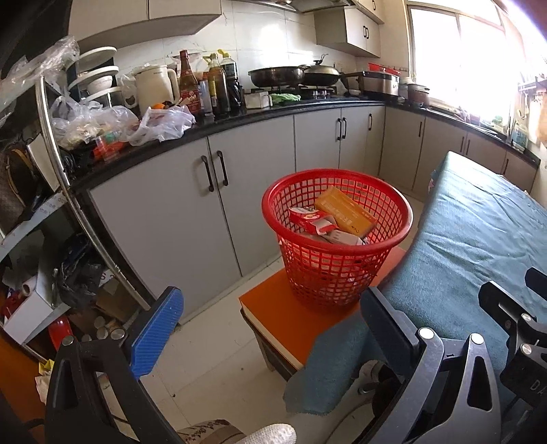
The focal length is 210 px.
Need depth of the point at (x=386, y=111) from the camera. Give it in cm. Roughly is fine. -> Maybe 136 cm.
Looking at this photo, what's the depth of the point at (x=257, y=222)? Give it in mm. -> Estimated at 908 mm.
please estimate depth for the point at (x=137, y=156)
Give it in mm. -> 452 mm or so.
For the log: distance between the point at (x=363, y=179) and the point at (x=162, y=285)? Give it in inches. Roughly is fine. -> Roughly 29 in.
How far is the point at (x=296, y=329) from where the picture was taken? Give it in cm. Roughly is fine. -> Approximately 30 cm.
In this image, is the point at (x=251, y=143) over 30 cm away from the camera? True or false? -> True.
